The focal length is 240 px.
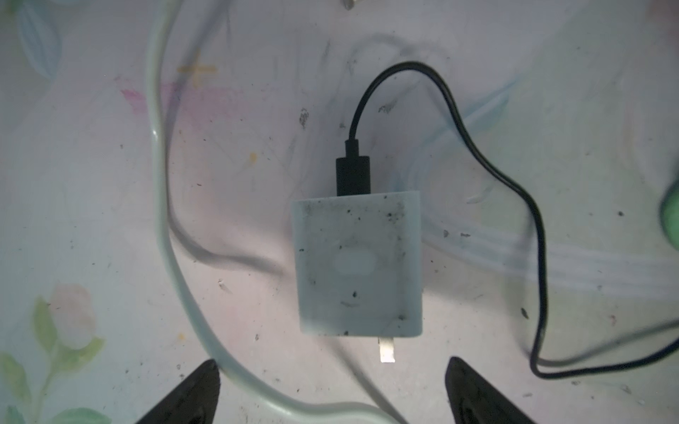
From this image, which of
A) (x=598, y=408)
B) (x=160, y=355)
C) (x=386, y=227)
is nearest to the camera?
(x=386, y=227)

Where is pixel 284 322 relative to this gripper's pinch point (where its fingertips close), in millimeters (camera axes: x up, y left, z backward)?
(1, 26, -47)

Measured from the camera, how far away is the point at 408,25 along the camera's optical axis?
0.370 feet

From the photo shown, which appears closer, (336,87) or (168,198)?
(336,87)

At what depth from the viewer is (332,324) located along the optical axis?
0.348ft

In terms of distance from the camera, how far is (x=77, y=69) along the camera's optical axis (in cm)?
14.3

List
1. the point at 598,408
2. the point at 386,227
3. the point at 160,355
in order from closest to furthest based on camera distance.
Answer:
1. the point at 386,227
2. the point at 598,408
3. the point at 160,355

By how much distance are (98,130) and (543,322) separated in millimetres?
269

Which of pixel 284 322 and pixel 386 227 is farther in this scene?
pixel 284 322

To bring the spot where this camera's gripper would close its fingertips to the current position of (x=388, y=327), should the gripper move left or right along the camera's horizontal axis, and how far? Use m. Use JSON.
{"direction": "right", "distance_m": 0.026}

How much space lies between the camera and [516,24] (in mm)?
106

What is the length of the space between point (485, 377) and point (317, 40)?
185 mm

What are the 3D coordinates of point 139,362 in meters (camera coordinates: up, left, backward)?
(-0.083, 0.130, -0.162)

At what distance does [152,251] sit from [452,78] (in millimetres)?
191

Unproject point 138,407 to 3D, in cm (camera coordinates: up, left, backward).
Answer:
(-11.5, 13.5, -16.7)

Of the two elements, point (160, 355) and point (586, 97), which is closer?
point (586, 97)

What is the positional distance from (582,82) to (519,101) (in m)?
0.024

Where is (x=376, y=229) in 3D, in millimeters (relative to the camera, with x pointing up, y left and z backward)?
(1, -19, -98)

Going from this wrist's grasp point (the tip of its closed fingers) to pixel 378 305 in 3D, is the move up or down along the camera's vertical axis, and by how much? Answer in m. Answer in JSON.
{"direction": "up", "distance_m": 0.022}

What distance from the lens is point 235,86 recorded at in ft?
0.424

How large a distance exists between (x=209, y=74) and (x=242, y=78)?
2.0 cm

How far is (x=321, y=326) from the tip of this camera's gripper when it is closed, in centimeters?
1.7

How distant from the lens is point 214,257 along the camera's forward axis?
0.470 ft

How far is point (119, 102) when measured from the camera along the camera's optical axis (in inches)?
5.57

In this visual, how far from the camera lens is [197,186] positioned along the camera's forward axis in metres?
0.140

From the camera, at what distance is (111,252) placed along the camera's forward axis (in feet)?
0.508

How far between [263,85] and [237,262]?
9.3 centimetres
